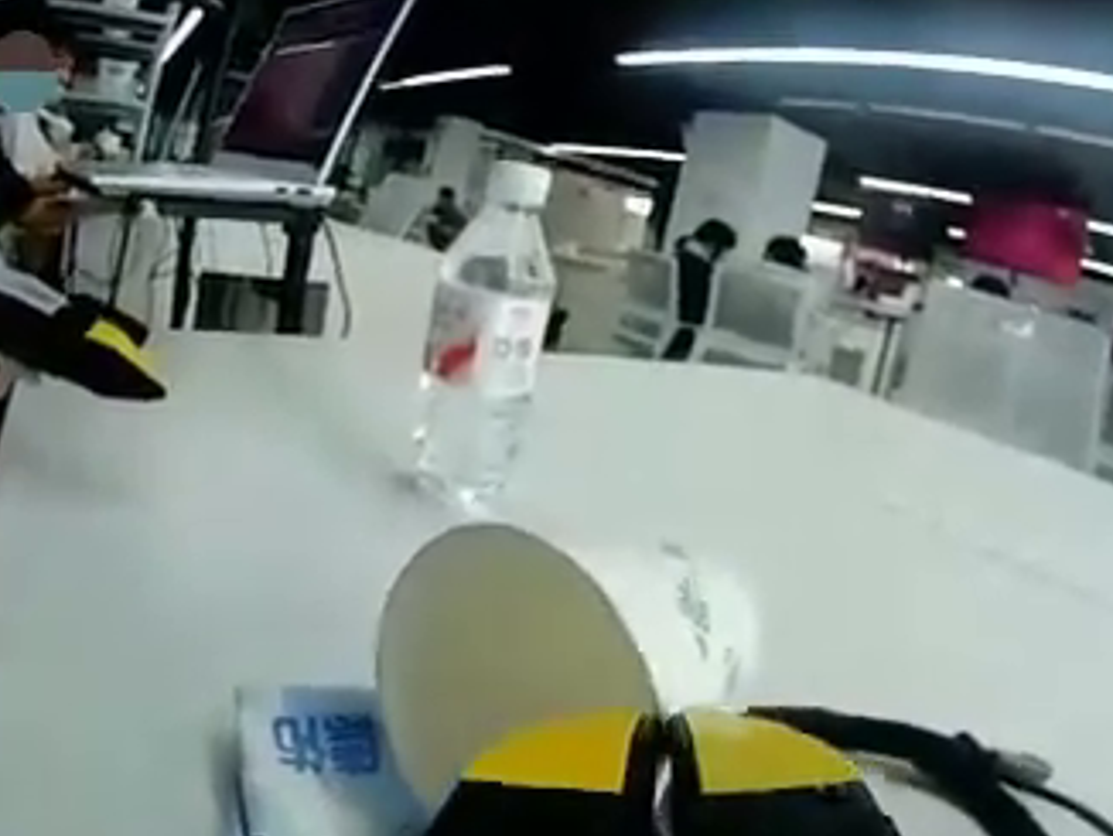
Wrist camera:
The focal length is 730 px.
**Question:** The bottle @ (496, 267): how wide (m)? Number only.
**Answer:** 0.06

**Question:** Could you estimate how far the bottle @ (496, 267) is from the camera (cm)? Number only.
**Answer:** 35

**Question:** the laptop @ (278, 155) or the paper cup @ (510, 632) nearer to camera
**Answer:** paper cup

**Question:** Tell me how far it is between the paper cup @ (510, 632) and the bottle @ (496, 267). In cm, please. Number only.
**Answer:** 24

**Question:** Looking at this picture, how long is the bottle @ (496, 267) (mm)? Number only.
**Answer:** 175

